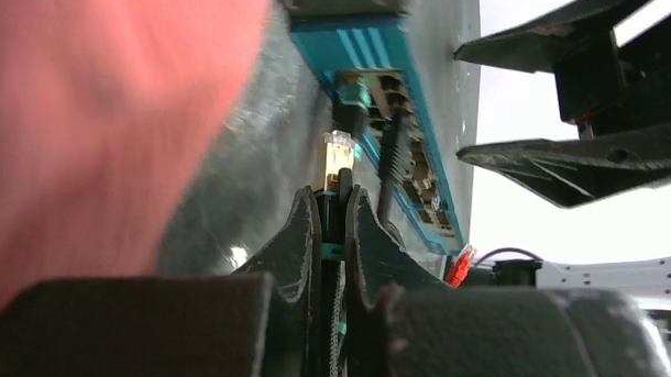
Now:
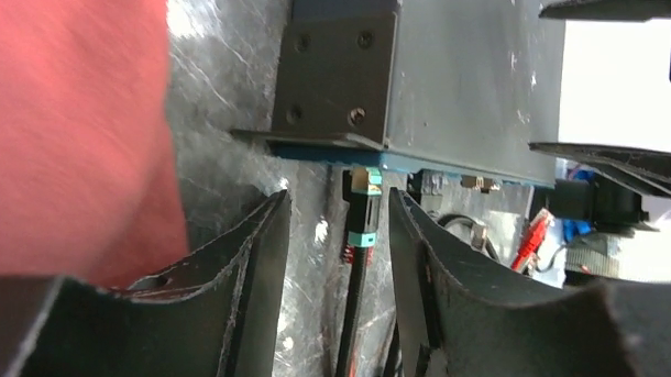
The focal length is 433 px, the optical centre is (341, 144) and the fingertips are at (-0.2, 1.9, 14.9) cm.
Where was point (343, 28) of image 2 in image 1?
out of view
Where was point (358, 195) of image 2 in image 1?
[350, 107]
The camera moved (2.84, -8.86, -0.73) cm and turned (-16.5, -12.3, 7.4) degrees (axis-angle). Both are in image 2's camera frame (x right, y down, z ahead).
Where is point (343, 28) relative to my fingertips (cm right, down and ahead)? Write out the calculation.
Same point in image 1: out of view, so can't triangulate
Depth by eye ~ 13.7 cm
Right of the camera = (x - centre x) * depth / focal length = (343 - 341) * 13.7 / 433 = 0.1 cm
Down from the camera = (y - centre y) * depth / focal length = (28 - 144) * 13.7 / 433 = -3.7 cm
From the fingertips = (right, down, depth) - fingertips = (0.1, -3.7, 13.7) - (-0.2, 1.9, 14.9) = (0.3, -5.6, -1.2) cm
Between the fingers? no
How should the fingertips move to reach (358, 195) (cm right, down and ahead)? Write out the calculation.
Same point in image 1: (350, 107)
Lens distortion: small
Corrected for the turn = (350, 107) rotated by (16.5, 12.3, -7.4) degrees = (435, -36)
Parallax in y = -36 - 195 = -231 px
Pixels from centre = -36 - 144 = -180 px
Depth = (focal length * move down - pixels from centre * move ahead) / parallax = (433 * (-8.86) - (-180) * (-0.73)) / (-231) = (-3836.38 - 131.4) / (-231) = -3967.78 / (-231) = 17.2 cm
Right of the camera = (x - centre x) * depth / focal length = (358 - 341) * 17.2 / 433 = 0.7 cm
Down from the camera = (y - centre y) * depth / focal length = (195 - 144) * 17.2 / 433 = 2.0 cm
From the fingertips = (right, down, depth) - fingertips = (0.7, 2.0, 17.2) - (-0.2, 1.9, 14.9) = (0.9, 0.1, 2.3) cm
Between the fingers? no
